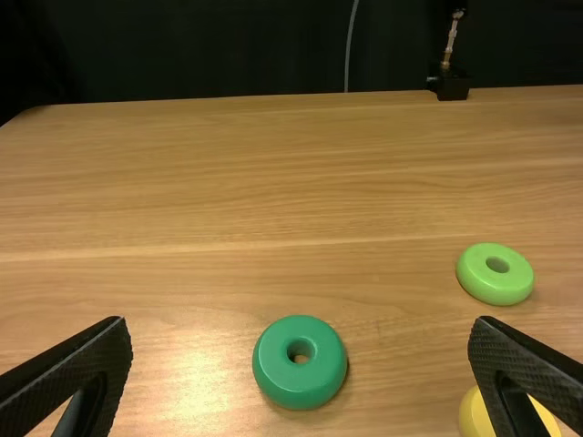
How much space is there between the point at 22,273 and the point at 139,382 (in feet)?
0.524

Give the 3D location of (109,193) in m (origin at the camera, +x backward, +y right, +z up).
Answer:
(-0.379, -0.198, 0.025)

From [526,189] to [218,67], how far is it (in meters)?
0.488

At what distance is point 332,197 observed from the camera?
14.42 inches

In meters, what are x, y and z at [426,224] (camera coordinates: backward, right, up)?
(-0.330, 0.123, -0.007)

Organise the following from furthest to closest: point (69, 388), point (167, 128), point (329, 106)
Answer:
point (329, 106), point (167, 128), point (69, 388)

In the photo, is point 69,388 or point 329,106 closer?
point 69,388

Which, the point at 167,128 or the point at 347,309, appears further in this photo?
the point at 167,128

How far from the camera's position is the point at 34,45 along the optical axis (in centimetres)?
56.7

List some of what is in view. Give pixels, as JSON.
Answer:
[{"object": "dark green ring", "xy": [282, 375]}]

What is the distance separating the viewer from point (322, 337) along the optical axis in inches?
8.71

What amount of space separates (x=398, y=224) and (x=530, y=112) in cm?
34.7

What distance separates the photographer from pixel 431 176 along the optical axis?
392 mm

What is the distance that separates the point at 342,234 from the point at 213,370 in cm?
15.8

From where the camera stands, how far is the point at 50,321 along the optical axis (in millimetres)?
258

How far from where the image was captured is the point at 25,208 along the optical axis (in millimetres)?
364

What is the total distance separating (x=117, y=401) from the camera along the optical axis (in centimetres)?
7.6

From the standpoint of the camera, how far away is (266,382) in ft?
0.663
